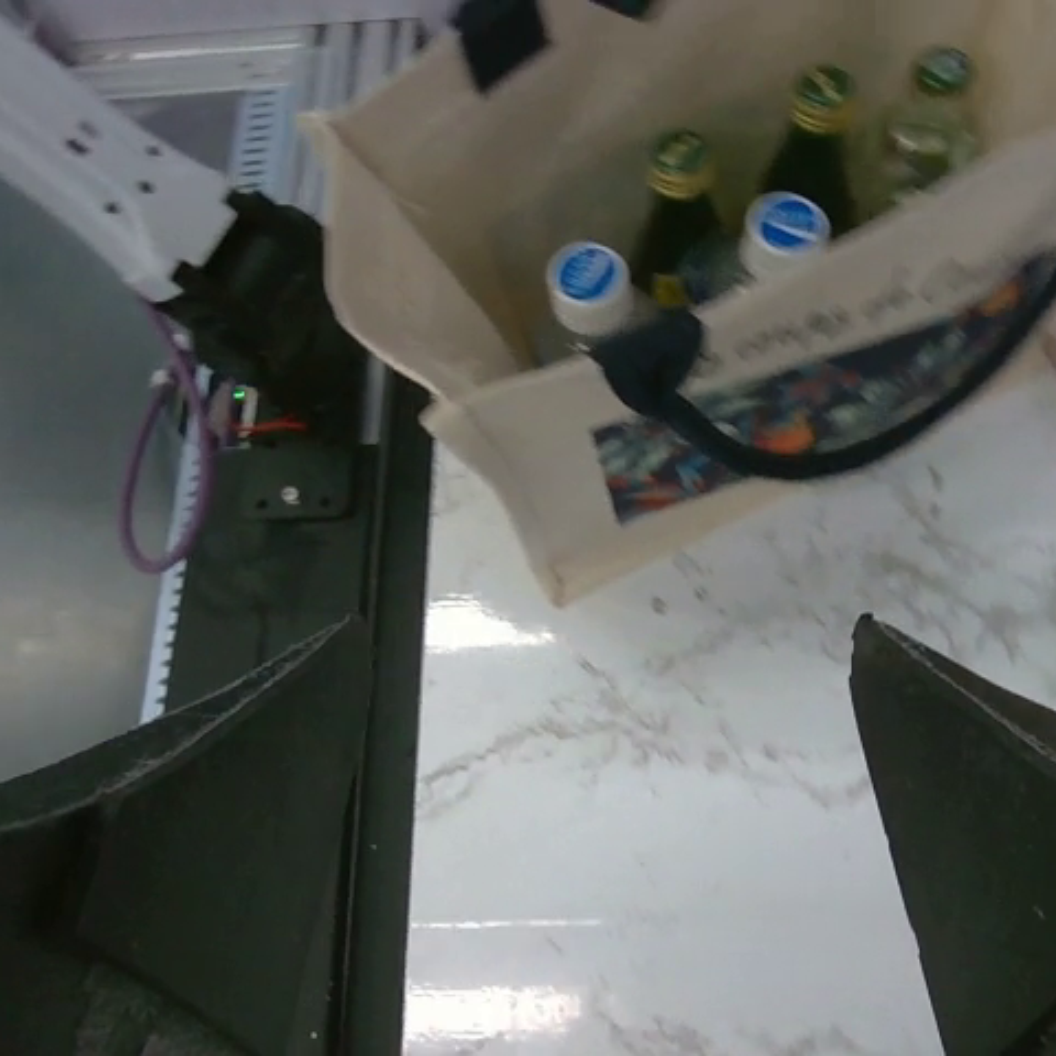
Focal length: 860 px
The range from the camera to the green bottle cap at (683, 166) is 14.7 inches.
The range from the camera to the canvas bag is 14.5 inches.
From the image, the width of the green bottle cap at (683, 166) is estimated at 1.1 inches.
